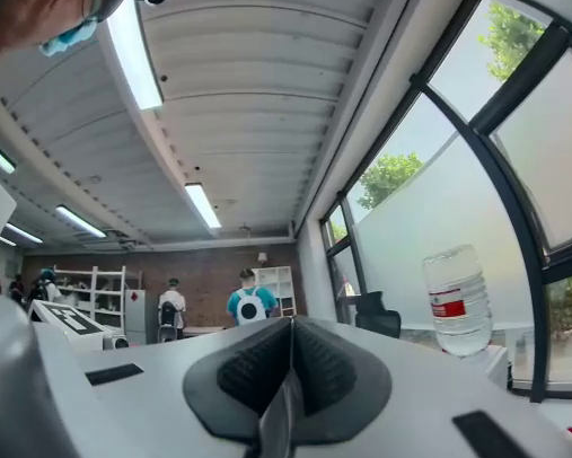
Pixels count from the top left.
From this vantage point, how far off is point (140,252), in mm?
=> 4081 millimetres
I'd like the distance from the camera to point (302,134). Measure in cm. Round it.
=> 197 centimetres
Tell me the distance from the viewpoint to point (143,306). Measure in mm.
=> 2881 millimetres
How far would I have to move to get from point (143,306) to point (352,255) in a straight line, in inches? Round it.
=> 168 inches
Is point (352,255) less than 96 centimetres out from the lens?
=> no
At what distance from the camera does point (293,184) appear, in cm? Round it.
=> 293 centimetres
